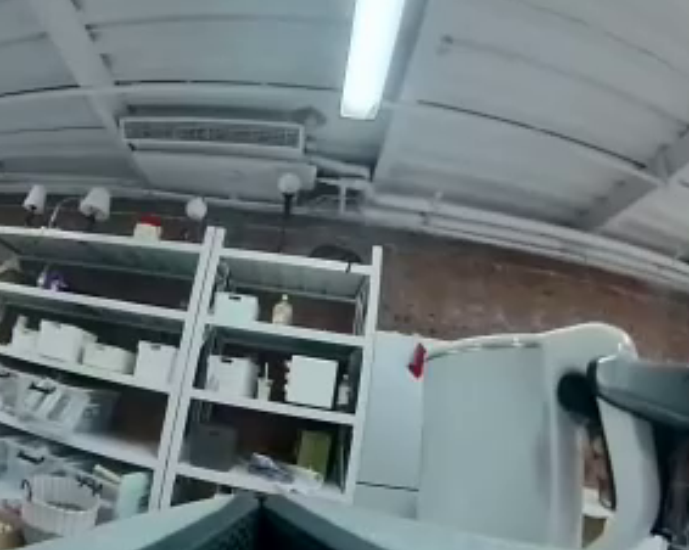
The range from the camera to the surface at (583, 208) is 311.4cm.
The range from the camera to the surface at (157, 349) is 187.7cm.
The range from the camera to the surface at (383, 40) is 150.4cm.
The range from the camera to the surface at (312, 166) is 255.4cm.
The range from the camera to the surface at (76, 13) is 157.4cm.
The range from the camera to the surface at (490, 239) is 303.1cm.
